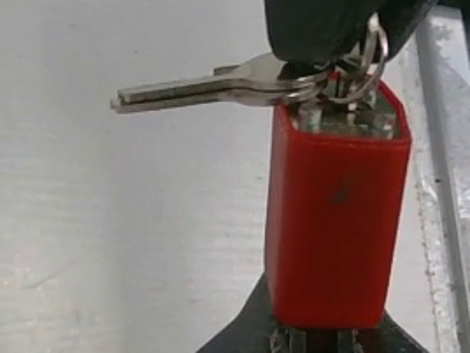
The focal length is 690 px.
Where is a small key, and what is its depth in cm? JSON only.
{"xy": [263, 81], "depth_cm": 10.4}
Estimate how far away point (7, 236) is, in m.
0.22
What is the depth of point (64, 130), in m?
0.24
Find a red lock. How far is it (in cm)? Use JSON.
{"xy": [339, 160], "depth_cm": 9.1}
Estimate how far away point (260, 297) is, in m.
0.11
